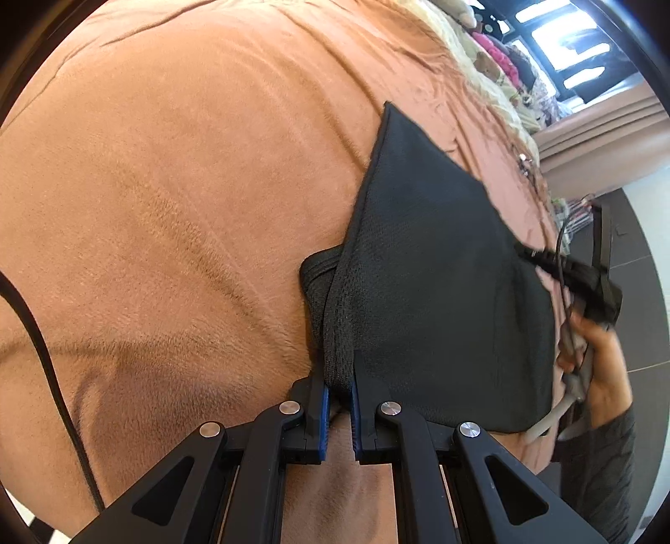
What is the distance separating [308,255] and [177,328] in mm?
75

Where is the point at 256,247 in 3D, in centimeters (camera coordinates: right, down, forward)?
(-3.9, -1.9, 12.0)

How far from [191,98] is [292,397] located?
0.595 feet

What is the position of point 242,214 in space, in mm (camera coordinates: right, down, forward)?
(-47, -36, 119)

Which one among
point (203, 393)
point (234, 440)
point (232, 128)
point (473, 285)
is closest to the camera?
point (234, 440)

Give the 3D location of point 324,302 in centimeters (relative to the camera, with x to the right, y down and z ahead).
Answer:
(-0.6, 0.8, 12.7)

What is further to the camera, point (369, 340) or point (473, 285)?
point (473, 285)

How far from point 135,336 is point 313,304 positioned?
8.4 centimetres

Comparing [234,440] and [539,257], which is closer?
[234,440]

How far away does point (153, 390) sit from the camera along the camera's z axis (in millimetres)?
77

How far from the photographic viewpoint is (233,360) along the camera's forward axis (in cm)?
9.9

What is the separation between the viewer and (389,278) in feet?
0.515

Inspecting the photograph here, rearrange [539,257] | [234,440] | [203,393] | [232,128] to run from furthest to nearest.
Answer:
[539,257]
[232,128]
[203,393]
[234,440]

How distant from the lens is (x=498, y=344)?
243 mm

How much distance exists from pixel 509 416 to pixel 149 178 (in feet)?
1.317

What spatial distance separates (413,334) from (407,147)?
0.581ft

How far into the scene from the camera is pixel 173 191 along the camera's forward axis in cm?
9.9

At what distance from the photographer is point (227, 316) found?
0.337 feet

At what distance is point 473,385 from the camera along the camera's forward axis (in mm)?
199

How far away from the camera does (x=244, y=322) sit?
107 mm

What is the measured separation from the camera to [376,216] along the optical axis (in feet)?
0.540

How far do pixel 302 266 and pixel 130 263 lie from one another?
8.4 centimetres

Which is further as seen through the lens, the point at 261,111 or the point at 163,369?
the point at 261,111
